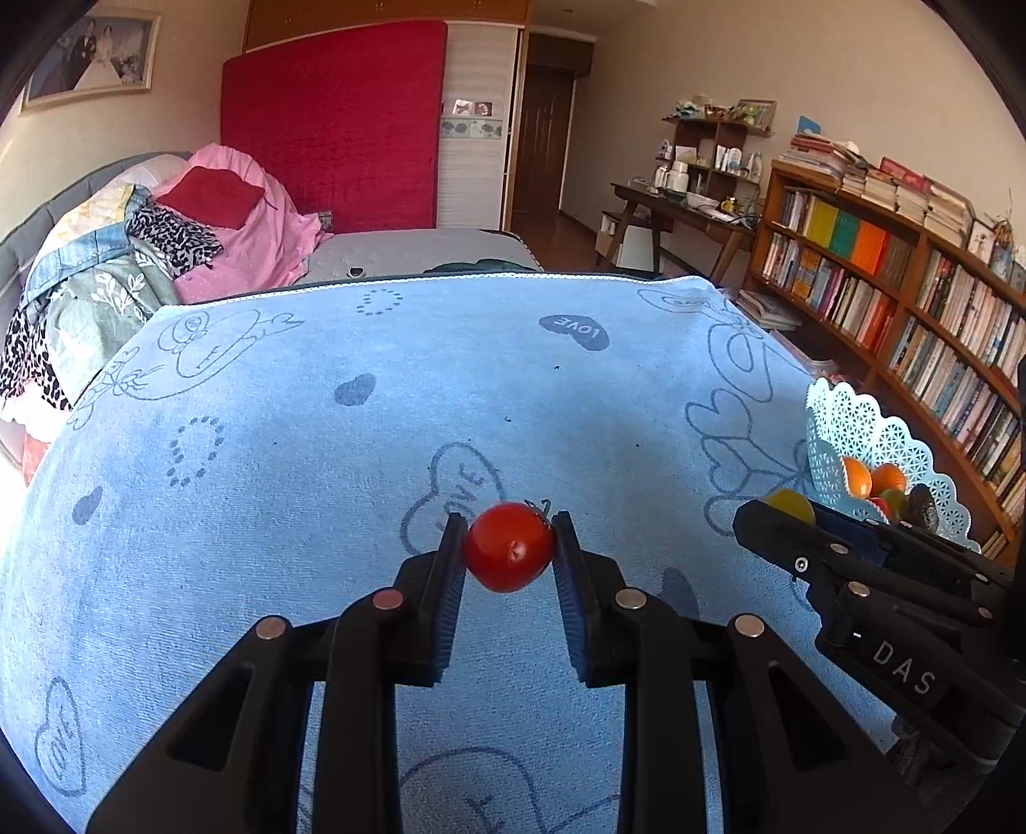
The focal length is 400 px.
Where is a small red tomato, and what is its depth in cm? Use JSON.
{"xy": [511, 543], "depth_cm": 10.7}
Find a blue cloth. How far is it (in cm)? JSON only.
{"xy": [261, 455], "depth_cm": 21.4}
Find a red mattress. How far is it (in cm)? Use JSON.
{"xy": [340, 114], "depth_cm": 197.5}
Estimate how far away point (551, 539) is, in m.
0.113
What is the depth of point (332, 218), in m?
2.406
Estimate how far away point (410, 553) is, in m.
0.185
